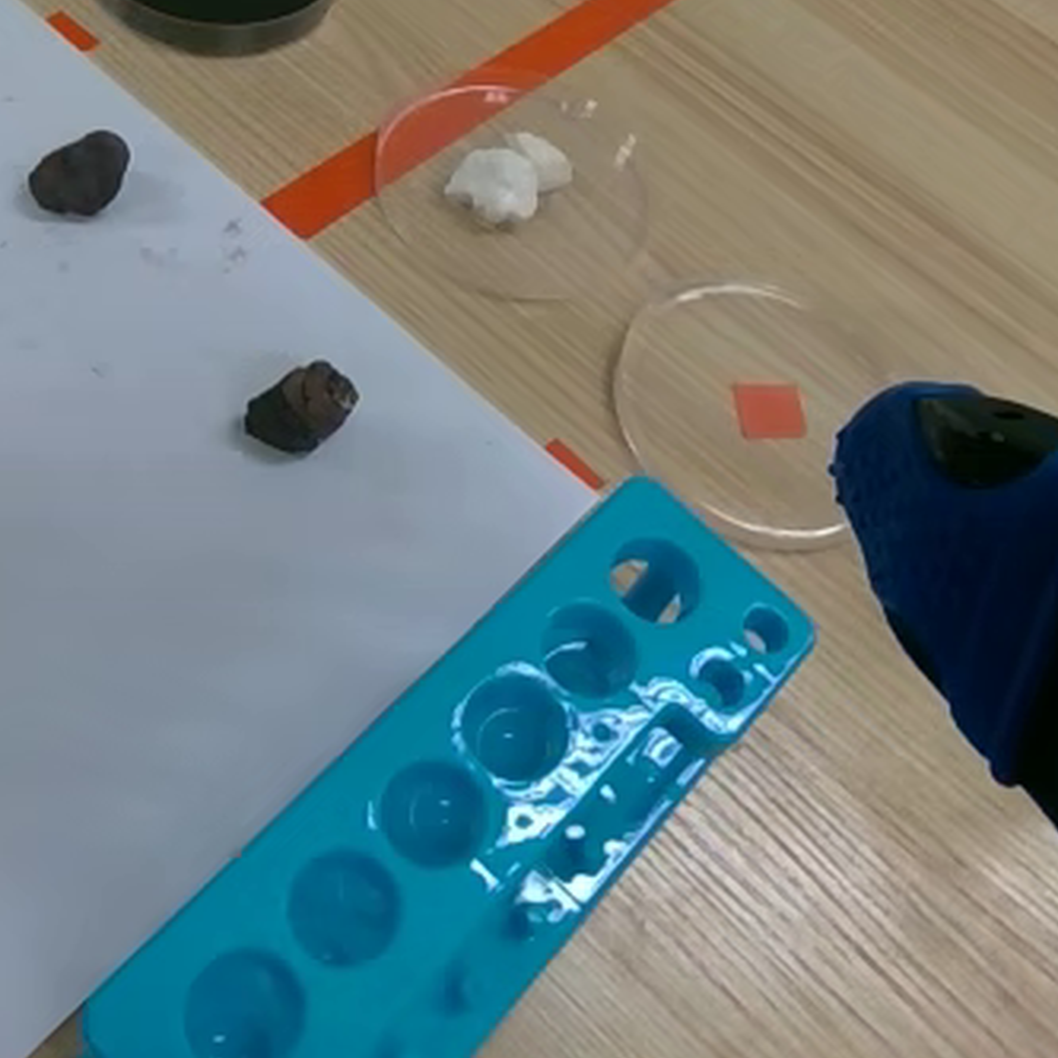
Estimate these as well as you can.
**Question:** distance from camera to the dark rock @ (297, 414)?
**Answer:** 12.7 inches.

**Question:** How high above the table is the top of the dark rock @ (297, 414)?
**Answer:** 0.8 inches.

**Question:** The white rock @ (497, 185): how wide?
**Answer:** 1.1 inches.

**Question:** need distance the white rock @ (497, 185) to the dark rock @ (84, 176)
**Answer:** 4.9 inches.

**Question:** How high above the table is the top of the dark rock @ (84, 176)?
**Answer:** 0.8 inches.

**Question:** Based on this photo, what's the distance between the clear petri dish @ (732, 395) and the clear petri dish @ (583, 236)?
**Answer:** 2.8 inches.

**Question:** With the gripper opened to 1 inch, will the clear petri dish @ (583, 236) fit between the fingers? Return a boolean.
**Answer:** False

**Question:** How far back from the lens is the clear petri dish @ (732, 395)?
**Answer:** 14.9 inches.

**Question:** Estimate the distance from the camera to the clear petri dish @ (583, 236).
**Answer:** 15.8 inches.

